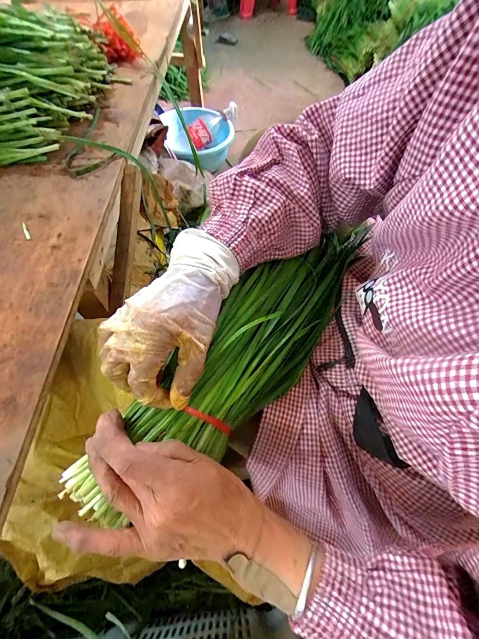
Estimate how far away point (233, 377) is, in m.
0.255
